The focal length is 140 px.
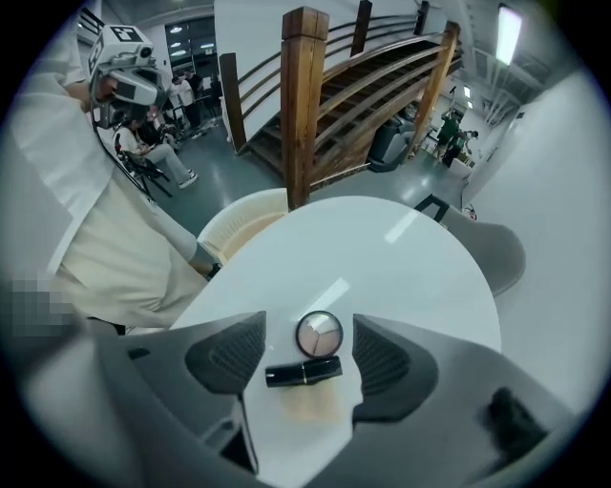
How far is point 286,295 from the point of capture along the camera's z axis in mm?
168

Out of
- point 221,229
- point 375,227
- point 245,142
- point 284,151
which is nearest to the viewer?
point 375,227

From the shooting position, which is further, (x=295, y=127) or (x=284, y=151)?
(x=284, y=151)

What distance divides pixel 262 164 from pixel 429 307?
6.421ft

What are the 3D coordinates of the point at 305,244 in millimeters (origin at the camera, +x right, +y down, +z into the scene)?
(-7, 2, 208)

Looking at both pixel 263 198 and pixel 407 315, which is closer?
pixel 407 315

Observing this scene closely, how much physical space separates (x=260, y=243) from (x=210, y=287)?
92 millimetres

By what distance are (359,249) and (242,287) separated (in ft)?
0.565

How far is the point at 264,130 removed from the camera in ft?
5.189

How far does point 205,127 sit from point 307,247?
14.099ft

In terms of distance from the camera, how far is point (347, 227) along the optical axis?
9.06 inches

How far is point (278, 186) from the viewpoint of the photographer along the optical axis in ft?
4.661

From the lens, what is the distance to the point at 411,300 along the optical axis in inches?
6.76

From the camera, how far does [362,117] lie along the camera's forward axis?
3.604 ft

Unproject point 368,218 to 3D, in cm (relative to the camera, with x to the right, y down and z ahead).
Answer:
(10.1, -4.3, 24.4)

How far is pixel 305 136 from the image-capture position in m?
0.718

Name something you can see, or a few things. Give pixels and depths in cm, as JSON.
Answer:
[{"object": "black lipstick", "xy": [304, 373], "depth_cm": 11.1}, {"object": "round compact", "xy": [318, 334], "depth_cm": 13.3}]

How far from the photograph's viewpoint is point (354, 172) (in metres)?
1.600
